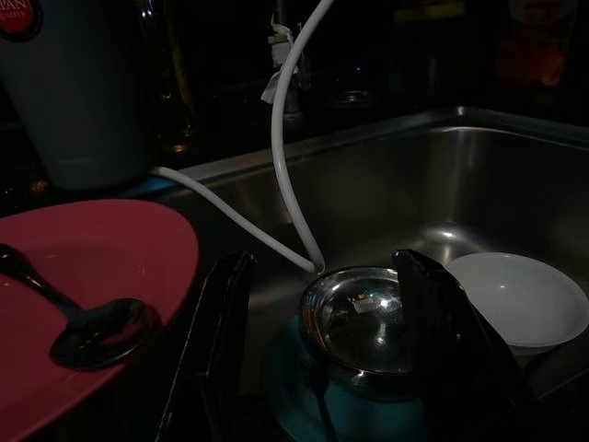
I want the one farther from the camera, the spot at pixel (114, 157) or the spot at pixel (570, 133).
the spot at pixel (570, 133)
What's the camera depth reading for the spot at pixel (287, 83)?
34.3 cm
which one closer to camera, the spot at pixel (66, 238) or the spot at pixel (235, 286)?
the spot at pixel (235, 286)
